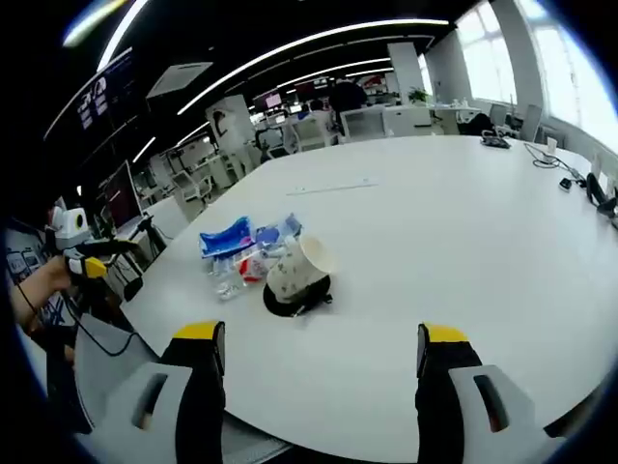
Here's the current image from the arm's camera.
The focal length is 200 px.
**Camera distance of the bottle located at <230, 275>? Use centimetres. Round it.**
37 cm

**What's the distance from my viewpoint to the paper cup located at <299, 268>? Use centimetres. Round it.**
25 cm

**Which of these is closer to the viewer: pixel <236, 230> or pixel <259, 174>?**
pixel <236, 230>

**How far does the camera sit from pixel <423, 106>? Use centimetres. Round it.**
250 cm

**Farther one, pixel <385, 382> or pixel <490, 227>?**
pixel <490, 227>

